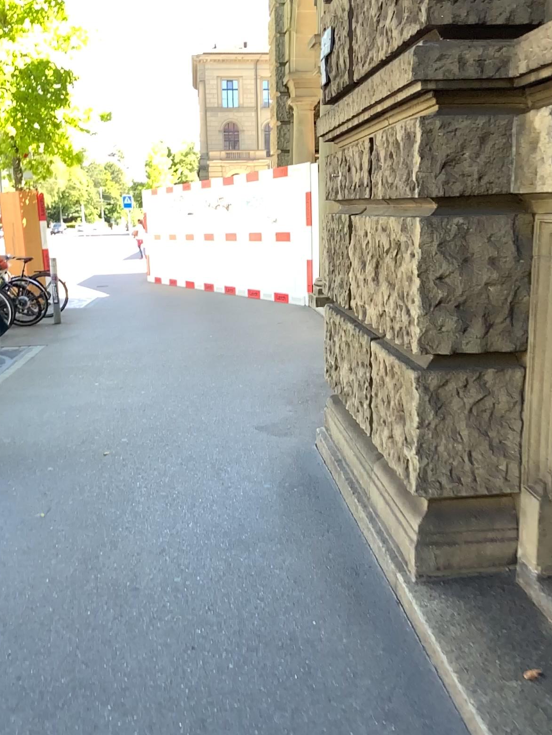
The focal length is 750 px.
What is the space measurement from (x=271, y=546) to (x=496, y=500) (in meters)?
0.98

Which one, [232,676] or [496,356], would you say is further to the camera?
[496,356]

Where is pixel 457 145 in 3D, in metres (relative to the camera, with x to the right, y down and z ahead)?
(0.57, -0.70, 2.36)

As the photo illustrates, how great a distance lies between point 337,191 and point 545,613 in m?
2.16

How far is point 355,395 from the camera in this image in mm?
3561

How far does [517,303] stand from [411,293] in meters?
0.34

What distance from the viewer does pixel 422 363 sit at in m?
2.50

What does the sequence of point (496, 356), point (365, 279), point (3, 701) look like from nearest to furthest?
point (3, 701) < point (496, 356) < point (365, 279)

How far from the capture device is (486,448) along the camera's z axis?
2593 millimetres

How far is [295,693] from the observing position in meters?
2.20

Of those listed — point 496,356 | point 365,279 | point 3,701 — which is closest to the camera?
point 3,701

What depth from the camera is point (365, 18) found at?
2.90 m

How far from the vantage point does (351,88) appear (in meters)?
3.14

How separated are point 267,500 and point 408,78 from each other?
2091 millimetres

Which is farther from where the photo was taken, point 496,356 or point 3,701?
point 496,356

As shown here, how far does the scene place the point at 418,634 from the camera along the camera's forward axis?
239cm

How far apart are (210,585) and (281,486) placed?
1.06 m

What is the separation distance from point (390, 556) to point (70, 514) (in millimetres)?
1610

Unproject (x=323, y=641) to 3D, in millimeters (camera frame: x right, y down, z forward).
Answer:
(156, 895, 2464)

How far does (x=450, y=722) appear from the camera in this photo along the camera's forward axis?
2036mm

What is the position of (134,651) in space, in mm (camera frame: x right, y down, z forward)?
(-465, 930, 2464)

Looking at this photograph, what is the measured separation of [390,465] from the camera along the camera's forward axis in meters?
2.86
